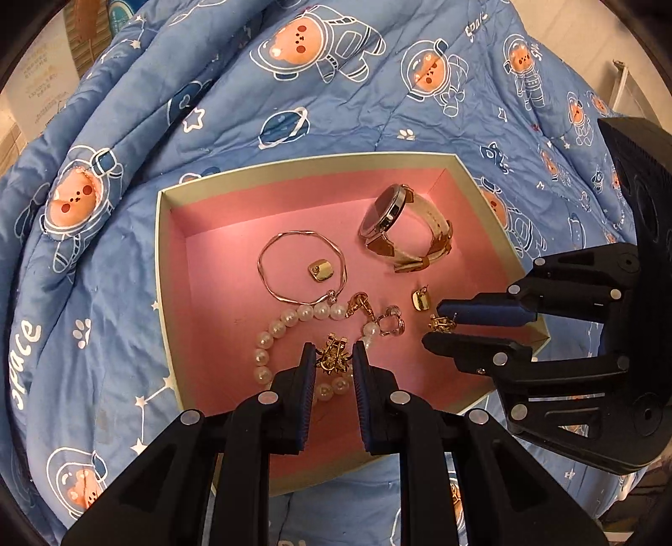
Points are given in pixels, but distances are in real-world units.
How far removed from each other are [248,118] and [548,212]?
0.357 meters

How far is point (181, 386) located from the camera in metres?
0.081

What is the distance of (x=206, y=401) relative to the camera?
0.104 meters

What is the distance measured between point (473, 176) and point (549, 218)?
133 mm

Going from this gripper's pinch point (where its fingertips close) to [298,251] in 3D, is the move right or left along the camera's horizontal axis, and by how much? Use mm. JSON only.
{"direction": "left", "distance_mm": 23}

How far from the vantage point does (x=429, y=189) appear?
0.642ft

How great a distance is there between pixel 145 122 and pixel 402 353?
0.228m

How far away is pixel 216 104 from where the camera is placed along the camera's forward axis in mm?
146

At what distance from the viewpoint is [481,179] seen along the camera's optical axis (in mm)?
225

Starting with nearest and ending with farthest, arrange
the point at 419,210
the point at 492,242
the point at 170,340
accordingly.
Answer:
the point at 170,340, the point at 492,242, the point at 419,210

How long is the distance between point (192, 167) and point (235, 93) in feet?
0.221

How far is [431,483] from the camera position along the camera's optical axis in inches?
1.73

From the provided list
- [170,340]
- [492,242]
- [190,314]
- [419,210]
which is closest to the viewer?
[170,340]

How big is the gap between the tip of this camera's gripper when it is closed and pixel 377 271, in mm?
61

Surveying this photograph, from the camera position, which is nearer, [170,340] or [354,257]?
[170,340]

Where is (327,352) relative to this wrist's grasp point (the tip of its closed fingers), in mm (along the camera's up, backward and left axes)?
(-4, -8, 4)

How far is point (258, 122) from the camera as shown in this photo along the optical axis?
0.178 meters

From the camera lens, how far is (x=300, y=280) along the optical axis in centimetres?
15.3

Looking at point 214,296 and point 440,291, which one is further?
point 440,291

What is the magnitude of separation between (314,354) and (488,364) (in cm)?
8.0

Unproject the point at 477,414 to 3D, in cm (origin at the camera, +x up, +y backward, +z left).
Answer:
(-4.2, -6.5, -4.5)

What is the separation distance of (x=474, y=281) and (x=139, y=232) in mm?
247

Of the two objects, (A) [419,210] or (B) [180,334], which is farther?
(A) [419,210]

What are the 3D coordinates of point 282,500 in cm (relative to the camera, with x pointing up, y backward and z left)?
(-12.2, -10.4, 3.0)

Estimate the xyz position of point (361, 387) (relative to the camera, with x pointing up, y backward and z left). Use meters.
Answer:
(-0.037, -0.086, -0.009)

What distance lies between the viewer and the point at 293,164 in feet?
0.421

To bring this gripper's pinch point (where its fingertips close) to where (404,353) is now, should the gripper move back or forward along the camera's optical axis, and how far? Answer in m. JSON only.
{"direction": "forward", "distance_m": 0.019}
